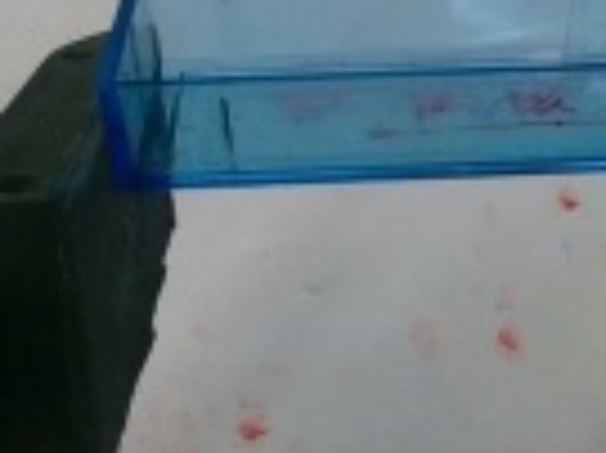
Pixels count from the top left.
between the spot at pixel column 594, row 271 and the spot at pixel column 222, row 222 which is further from camera
Answer:
the spot at pixel column 222, row 222
Say whether the spot at pixel column 240, row 226 is located less than 3in from the camera that shot this. (yes/no)
Answer:
no
What's the range from the camera to the spot at pixel column 460, row 334 (inches)?
Answer:
6.6in
Tell me the distance from the viewpoint to the spot at pixel column 549, row 450. Use inches.
Answer:
6.0in
From where this photo was taken, how far away is the spot at pixel column 603, row 20 (inches)?
Answer:
3.3in
If you stretched a string from the spot at pixel column 603, row 20 straight to the spot at pixel column 33, row 311, how long would it be (inches)?
Answer:
2.1in
